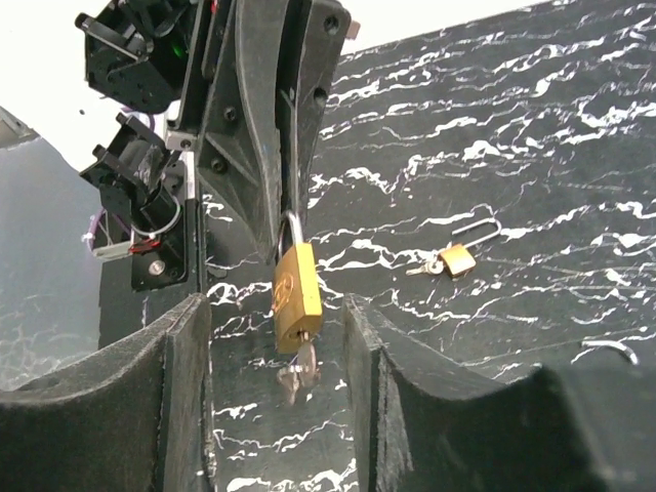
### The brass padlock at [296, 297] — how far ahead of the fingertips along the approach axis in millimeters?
10 mm.

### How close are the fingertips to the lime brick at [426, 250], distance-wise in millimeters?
Lime brick not found.

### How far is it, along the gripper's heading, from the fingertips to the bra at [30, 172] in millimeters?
Not in frame.

